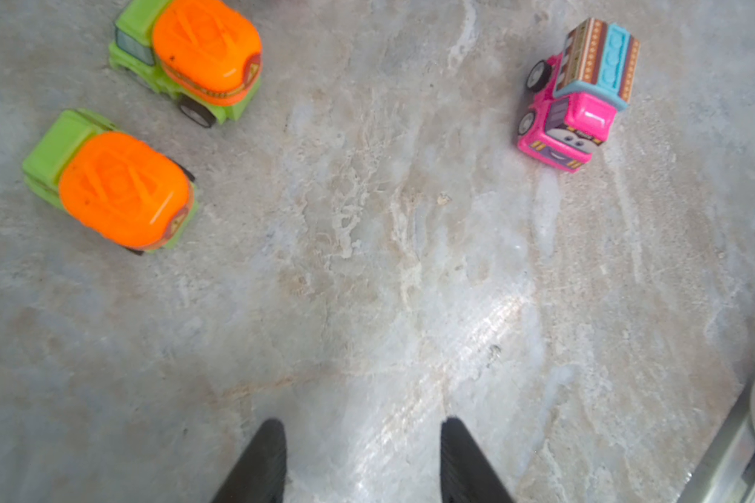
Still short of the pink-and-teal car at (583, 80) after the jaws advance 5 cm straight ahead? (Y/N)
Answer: Y.
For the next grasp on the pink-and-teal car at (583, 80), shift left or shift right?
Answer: Right.
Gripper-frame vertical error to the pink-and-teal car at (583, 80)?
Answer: Up by 5.8 cm.
